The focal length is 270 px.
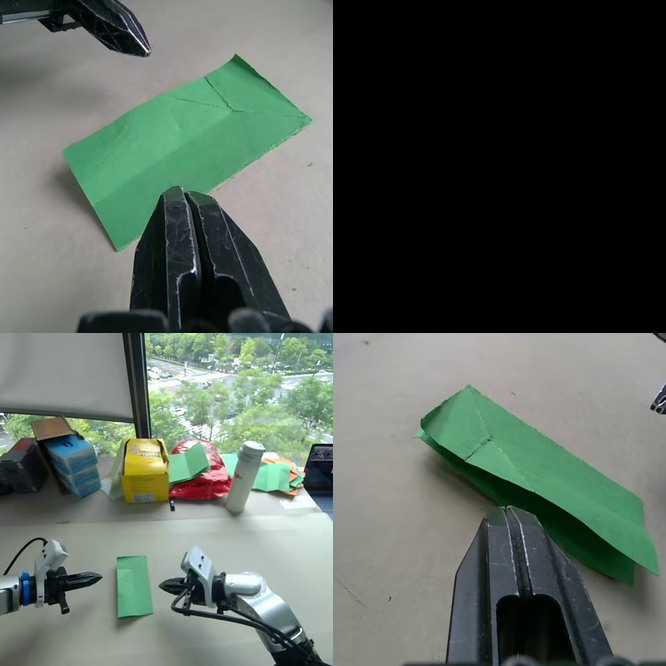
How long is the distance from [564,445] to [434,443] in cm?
9.6

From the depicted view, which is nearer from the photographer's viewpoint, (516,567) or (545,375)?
(516,567)

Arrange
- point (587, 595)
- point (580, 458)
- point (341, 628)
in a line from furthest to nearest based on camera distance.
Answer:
1. point (580, 458)
2. point (341, 628)
3. point (587, 595)

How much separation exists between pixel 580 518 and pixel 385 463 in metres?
0.104

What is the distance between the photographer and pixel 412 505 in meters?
0.137

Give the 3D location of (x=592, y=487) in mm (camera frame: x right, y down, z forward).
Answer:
(57, -7, 170)

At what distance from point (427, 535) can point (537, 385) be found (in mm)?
153

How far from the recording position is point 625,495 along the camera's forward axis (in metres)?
0.187

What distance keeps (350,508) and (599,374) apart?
0.242 m

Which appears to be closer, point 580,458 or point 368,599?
point 368,599

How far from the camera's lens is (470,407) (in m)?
0.146

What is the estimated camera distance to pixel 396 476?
0.463 feet

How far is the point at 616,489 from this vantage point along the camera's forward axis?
185mm

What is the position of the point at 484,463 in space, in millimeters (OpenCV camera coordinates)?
(-8, -18, 132)

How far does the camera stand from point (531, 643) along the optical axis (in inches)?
2.45

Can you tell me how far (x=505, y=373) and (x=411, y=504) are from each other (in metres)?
0.135

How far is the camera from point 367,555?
11.9cm

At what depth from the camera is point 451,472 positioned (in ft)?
0.504

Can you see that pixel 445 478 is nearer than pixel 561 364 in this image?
Yes

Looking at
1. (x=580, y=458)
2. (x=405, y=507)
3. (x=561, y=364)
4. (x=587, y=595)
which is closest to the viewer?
(x=587, y=595)

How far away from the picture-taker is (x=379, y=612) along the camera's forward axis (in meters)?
0.110

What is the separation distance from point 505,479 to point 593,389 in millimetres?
162

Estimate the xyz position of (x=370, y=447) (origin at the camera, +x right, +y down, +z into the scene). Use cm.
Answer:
(-7.0, -2.8, 14.4)
